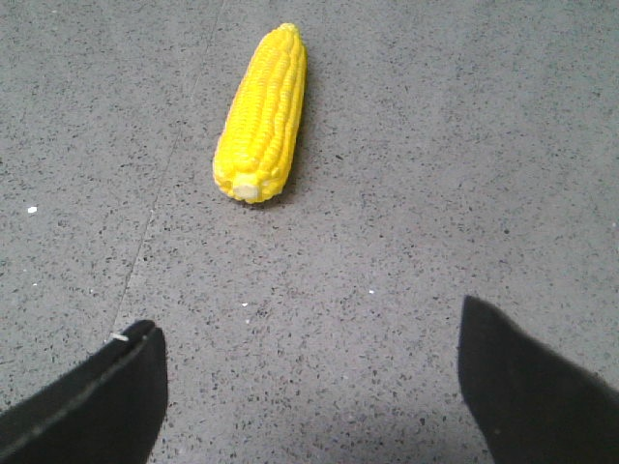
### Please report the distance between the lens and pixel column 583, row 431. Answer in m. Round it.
0.07 m

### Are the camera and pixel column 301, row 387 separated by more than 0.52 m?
no

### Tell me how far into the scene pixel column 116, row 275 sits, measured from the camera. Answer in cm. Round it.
29 cm

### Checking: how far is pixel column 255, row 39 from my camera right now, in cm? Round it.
43 cm

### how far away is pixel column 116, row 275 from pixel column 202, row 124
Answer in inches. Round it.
5 in

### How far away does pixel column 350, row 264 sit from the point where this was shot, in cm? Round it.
30 cm

